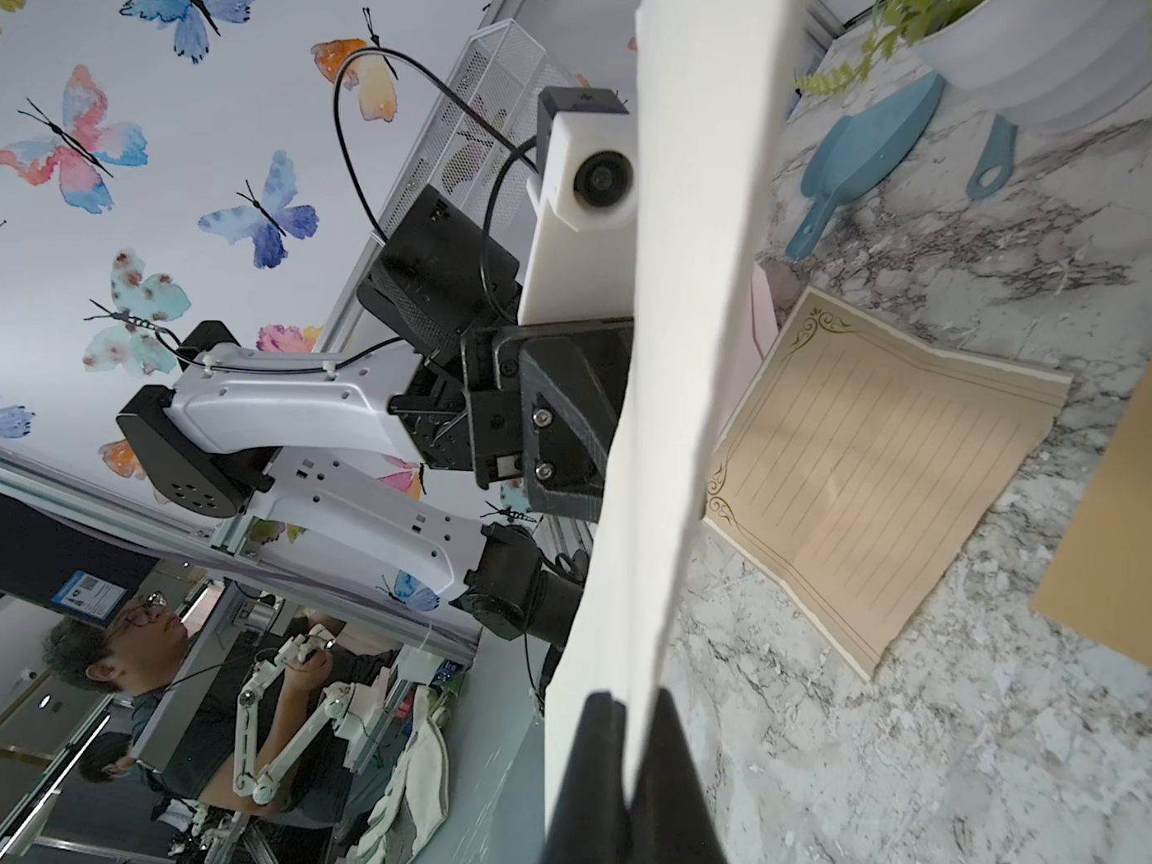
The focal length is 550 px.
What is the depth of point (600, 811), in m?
0.068
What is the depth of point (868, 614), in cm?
32.5
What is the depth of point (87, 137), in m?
0.663
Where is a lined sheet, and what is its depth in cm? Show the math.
Position in the image: (880, 433)
Opposite edges: (759, 376), (971, 531)
Size in pixels = √((971 − 759)² + (531 − 376)²) = 263 px
True size ≈ 16.8 cm
Depth = focal length × true size ÷ size in pixels = 550 × 16.8 ÷ 263 = 35.1 cm
